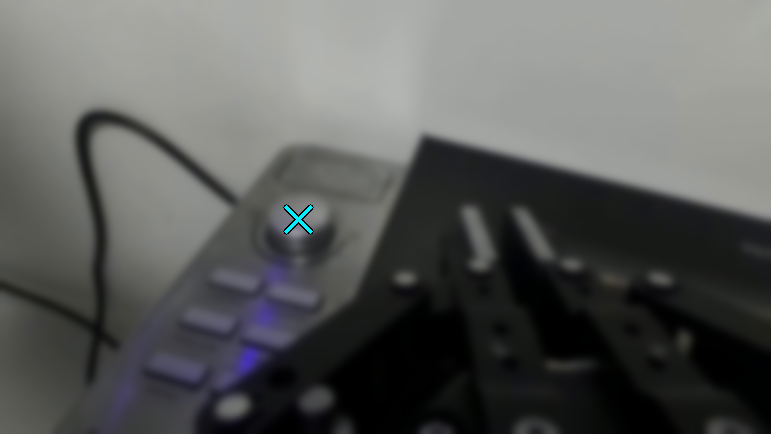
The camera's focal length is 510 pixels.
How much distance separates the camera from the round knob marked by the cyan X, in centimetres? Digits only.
24.0
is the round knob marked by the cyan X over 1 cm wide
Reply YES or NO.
YES
